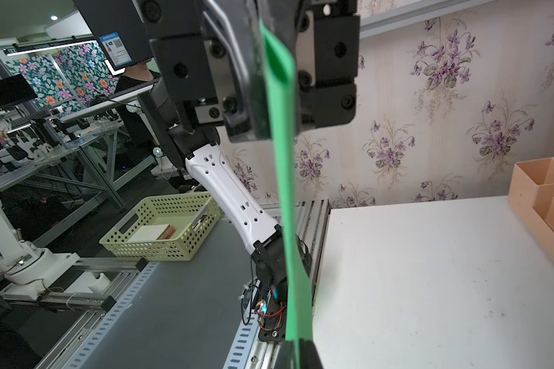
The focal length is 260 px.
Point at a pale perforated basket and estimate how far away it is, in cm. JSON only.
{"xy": [180, 206], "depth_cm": 85.7}
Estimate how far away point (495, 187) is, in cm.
63.9
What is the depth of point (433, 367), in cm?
36.9
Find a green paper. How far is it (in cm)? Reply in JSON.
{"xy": [279, 57], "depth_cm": 6.7}
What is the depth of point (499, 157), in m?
0.599
